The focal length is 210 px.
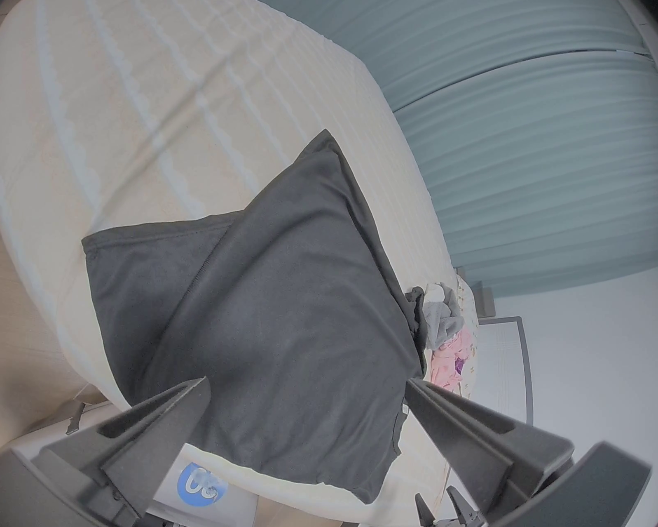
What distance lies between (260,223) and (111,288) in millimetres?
142

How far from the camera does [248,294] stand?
0.612ft

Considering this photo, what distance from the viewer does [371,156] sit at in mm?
533

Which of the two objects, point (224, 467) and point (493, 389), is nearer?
point (224, 467)

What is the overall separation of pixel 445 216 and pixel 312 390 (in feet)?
5.502

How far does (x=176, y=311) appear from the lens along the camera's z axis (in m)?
0.130

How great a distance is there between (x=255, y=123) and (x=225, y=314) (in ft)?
0.784

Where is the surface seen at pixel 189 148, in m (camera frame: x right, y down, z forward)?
(-0.131, -0.115, 0.168)

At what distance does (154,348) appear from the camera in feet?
0.369

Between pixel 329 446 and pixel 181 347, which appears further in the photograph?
pixel 329 446

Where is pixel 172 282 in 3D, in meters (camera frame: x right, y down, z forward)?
(-0.116, 0.012, 0.134)

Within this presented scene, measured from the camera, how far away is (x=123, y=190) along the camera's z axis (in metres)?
0.118

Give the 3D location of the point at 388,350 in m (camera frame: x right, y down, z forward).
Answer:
(0.116, 0.163, 0.383)

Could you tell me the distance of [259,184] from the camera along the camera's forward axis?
22.8 cm

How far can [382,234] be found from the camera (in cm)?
46.4

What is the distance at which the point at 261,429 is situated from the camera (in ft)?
0.524

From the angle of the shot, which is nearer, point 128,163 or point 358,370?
point 128,163

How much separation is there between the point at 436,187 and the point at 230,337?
1678 mm

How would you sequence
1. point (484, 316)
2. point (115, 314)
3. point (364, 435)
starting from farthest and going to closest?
1. point (484, 316)
2. point (364, 435)
3. point (115, 314)

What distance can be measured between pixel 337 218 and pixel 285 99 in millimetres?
220

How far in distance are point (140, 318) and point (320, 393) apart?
0.680 ft

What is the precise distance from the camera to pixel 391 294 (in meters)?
0.424

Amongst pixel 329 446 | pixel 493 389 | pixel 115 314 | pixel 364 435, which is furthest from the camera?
pixel 493 389
